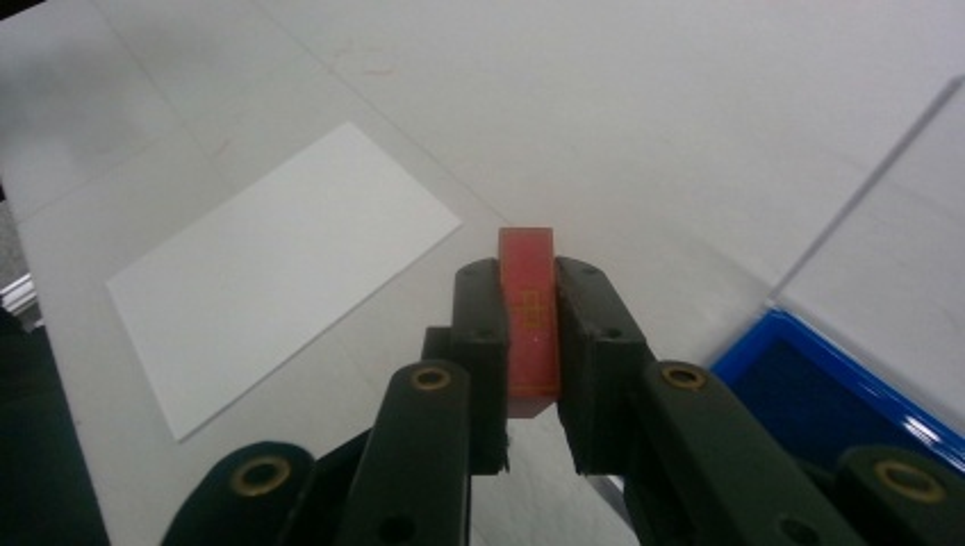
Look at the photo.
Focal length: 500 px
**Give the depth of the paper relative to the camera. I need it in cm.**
23.1 centimetres

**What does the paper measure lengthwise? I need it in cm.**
14.9 centimetres

